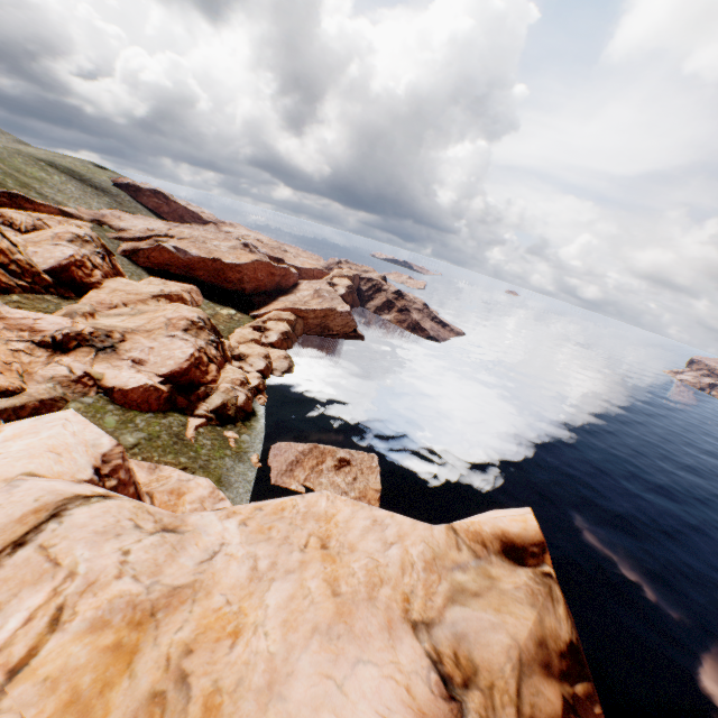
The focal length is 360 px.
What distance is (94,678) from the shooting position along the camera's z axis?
18.8 feet

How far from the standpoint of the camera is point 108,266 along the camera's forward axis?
56.4 metres

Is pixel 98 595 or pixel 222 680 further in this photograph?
pixel 98 595

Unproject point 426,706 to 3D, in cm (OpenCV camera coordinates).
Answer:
(141, 722, 746)

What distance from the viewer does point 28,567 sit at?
687 cm

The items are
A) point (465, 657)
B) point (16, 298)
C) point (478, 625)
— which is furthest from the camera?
point (16, 298)

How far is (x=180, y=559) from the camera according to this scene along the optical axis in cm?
848

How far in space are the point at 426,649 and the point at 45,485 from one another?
10070 mm

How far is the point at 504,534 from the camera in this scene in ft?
42.0

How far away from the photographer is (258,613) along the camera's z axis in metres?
8.12

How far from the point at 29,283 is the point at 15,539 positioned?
171 ft

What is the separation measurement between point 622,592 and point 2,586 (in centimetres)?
5142

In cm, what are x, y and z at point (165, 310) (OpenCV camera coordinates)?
(-2685, -677, 4981)

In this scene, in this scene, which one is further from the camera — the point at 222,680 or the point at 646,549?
the point at 646,549

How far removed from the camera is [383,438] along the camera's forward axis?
2061 inches

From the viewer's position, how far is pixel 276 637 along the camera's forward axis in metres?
7.76

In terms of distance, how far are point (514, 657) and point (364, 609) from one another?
4.24 meters

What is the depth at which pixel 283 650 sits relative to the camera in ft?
24.8

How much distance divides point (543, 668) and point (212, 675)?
346 inches

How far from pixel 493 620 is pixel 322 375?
186 ft

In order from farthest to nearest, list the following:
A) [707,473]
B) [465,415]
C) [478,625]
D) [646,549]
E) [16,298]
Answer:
1. [707,473]
2. [465,415]
3. [646,549]
4. [16,298]
5. [478,625]

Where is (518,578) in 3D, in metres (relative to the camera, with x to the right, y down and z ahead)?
(5.16, 7.08, 11.59)
